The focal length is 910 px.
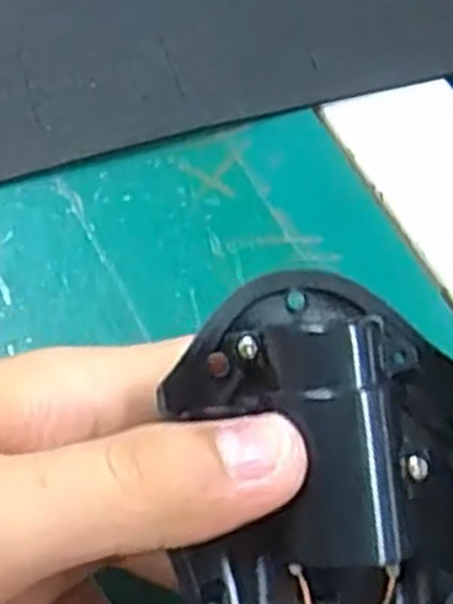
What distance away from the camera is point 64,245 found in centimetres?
23.3

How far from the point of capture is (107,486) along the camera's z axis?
0.468 ft

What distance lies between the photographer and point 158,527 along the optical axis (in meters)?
0.145

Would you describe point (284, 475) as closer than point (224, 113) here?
Yes

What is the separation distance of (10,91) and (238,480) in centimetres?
14.1

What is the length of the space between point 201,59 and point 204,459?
0.140m

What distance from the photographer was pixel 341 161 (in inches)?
9.95

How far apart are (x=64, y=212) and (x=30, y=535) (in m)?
0.112

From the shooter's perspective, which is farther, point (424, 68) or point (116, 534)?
point (424, 68)

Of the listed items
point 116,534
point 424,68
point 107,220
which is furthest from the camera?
point 424,68

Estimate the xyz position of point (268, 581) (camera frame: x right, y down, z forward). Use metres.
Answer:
(0.007, 0.048, 0.169)

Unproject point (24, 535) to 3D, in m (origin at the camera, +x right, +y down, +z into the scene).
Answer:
(-0.030, 0.035, 0.140)

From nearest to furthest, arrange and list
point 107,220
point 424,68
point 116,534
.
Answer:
point 116,534, point 107,220, point 424,68

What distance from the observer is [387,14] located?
0.267 m

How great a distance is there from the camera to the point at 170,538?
147mm

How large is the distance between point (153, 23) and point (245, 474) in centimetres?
15.1

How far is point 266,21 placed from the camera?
25.9cm

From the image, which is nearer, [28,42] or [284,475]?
[284,475]

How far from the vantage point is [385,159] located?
0.837ft

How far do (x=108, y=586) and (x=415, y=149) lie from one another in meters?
0.140

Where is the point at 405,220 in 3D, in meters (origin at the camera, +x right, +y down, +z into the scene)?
(0.048, -0.022, 0.251)

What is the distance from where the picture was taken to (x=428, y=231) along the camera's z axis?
0.818 feet
